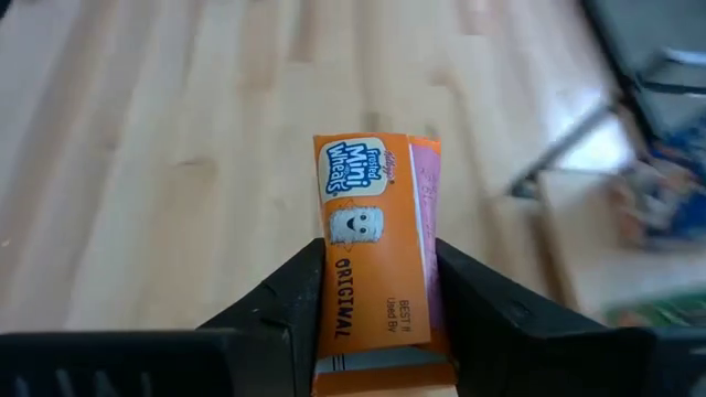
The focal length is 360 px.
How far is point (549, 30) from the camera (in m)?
0.512
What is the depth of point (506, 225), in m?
0.356
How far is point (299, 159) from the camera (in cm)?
34.9
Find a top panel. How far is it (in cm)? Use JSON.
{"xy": [370, 238], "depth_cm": 8.8}
